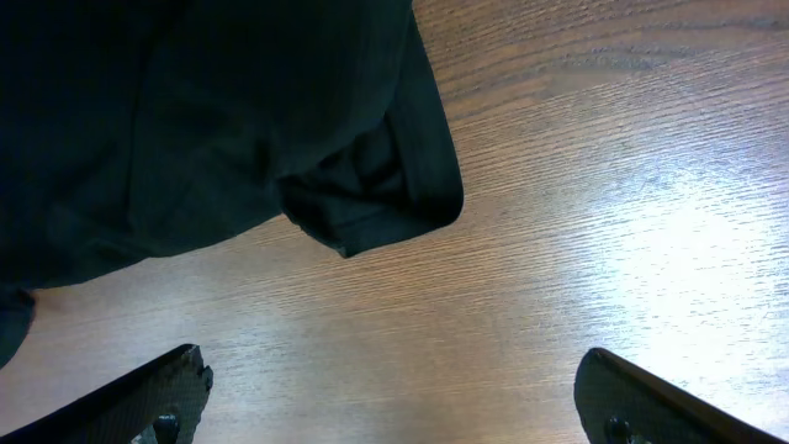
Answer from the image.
Camera view: the black garment at pixel (206, 115) left or right of the gripper? -> left
From the end effector's own viewpoint, up or down to point at the black garment at pixel (206, 115)? -> up
How much further along its pointing direction must the tool tip go to reach the level of the black garment at pixel (206, 115)? -> 13.9 centimeters
